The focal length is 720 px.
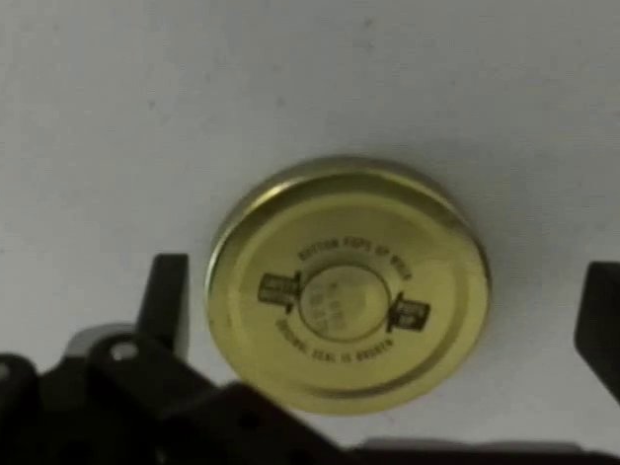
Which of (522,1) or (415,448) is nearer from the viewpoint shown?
(415,448)

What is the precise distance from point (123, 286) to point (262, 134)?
2.04 inches

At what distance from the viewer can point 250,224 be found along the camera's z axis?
0.539 ft

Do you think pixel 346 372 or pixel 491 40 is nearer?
pixel 491 40

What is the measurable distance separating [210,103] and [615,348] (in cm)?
9.8

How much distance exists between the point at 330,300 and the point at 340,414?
33mm

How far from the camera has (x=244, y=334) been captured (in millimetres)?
175

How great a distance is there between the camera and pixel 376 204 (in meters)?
0.16

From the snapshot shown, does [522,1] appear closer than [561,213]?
Yes

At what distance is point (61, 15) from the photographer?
5.82 inches

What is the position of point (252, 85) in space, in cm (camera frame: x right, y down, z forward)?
(-1.3, -3.2, 15.6)

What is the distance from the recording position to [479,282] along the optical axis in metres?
0.17

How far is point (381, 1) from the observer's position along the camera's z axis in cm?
14.9

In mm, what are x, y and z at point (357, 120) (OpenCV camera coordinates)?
(10, -25, 160)

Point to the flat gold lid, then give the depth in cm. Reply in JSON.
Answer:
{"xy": [348, 287], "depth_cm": 17.0}

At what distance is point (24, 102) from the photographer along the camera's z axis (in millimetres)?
156

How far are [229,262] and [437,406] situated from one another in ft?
0.23

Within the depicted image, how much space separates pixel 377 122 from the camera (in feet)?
0.53
